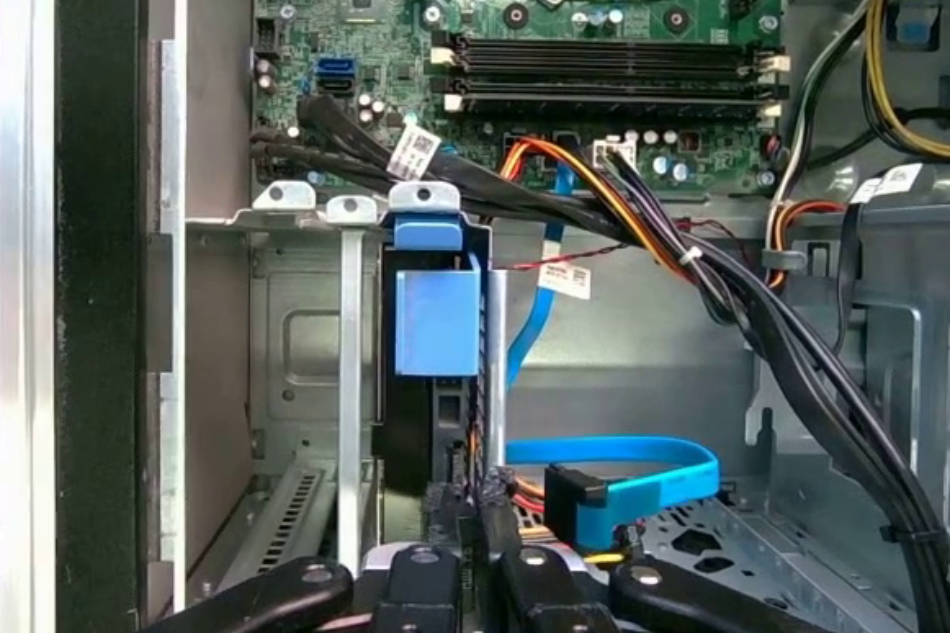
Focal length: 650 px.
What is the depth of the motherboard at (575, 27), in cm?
29.7
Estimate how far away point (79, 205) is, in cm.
14.1
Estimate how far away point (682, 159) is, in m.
0.30
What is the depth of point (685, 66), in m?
0.29
